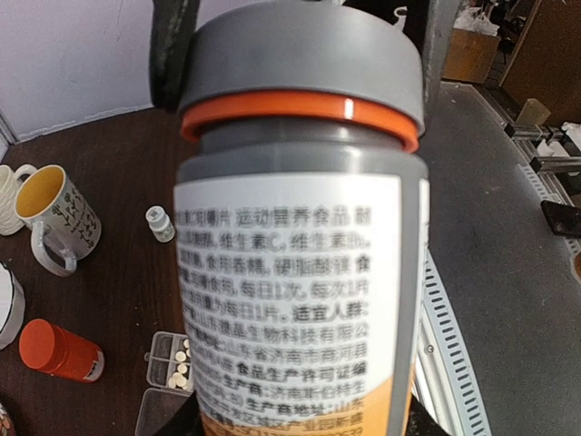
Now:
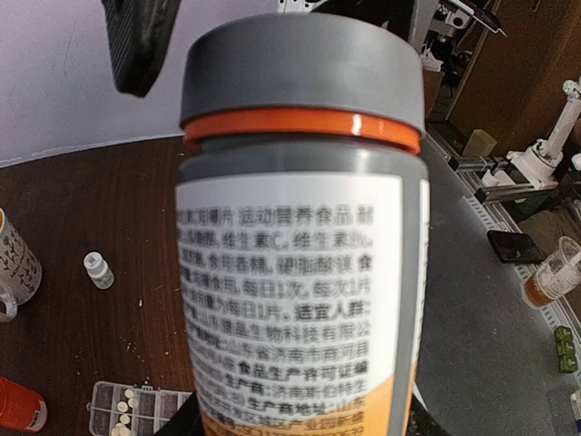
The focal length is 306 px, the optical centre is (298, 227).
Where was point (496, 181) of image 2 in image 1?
[550, 151]
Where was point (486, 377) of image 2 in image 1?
[531, 347]
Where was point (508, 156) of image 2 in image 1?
[564, 127]
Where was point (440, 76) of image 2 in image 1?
[496, 41]
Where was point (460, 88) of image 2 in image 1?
[514, 55]
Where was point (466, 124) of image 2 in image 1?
[519, 93]
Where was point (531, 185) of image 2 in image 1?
out of view
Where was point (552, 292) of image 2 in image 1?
out of view
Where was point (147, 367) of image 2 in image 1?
hidden
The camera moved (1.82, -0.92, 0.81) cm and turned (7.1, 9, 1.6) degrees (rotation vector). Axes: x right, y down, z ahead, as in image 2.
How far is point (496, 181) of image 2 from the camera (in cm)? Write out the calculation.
In image 1: (550, 151)
Lens distortion: too large to triangulate
Estimated depth ≈ 68.5 cm
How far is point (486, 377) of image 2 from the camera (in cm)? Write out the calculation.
In image 1: (531, 347)
Lens distortion: too large to triangulate
Estimated depth ≈ 35.1 cm
